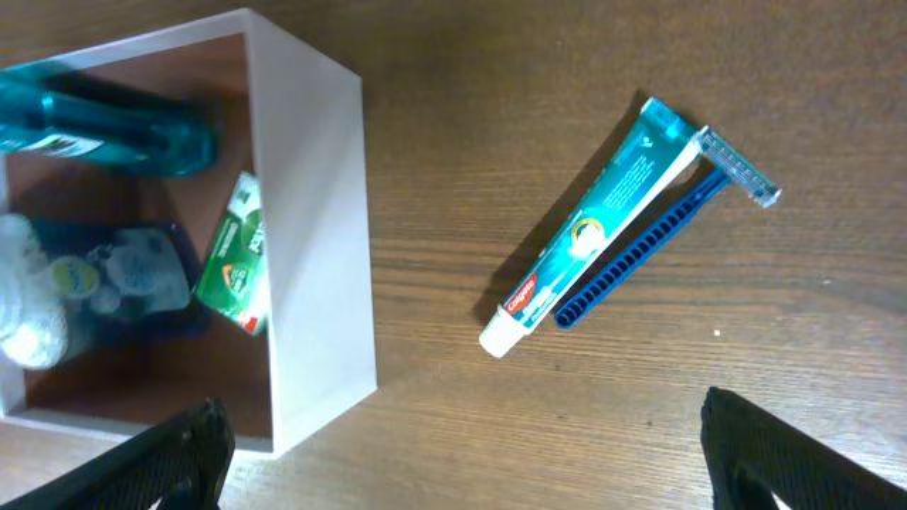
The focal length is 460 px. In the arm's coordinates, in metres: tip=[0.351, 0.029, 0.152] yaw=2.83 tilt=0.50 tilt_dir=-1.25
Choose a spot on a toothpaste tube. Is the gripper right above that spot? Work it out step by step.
Toothpaste tube: pixel (659, 149)
Going straight down, the gripper lands at: (538, 316)
Offset right in the picture ≈ 0.055 m
Offset up in the picture ≈ 0.082 m
Picture right, in the arm's axes = (cos(yaw), sin(yaw)) = (cos(2.83), sin(2.83)) = (-0.952, 0.307)
Picture up, in the arm's axes = (-sin(yaw), cos(yaw)) = (-0.307, -0.952)
Move = offset right × picture right + offset up × picture up = 0.055 × (-0.952, 0.307) + 0.082 × (-0.307, -0.952) = (-0.078, -0.061) m
New position = tip + move = (0.351, 0.029) + (-0.078, -0.061) = (0.273, -0.032) m
Distance to move = √((-0.078)² + (-0.061)²) = 0.099 m
Lined up (within 0.02 m)? 0.099 ≥ 0.02, so no
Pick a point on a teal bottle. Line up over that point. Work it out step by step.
Teal bottle: pixel (156, 143)
Going straight down, the gripper lands at: (538, 316)
Offset right in the picture ≈ -0.227 m
Offset up in the picture ≈ 0.095 m
Picture right, in the arm's axes = (cos(yaw), sin(yaw)) = (cos(2.83), sin(2.83)) = (-0.952, 0.307)
Picture up, in the arm's axes = (-sin(yaw), cos(yaw)) = (-0.307, -0.952)
Move = offset right × picture right + offset up × picture up = -0.227 × (-0.952, 0.307) + 0.095 × (-0.307, -0.952) = (0.187, -0.160) m
New position = tip + move = (0.351, 0.029) + (0.187, -0.160) = (0.538, -0.131) m
Distance to move = √(0.187² + (-0.160)²) = 0.246 m
Lined up before the move (within 0.02 m)? 0.246 ≥ 0.02, so no
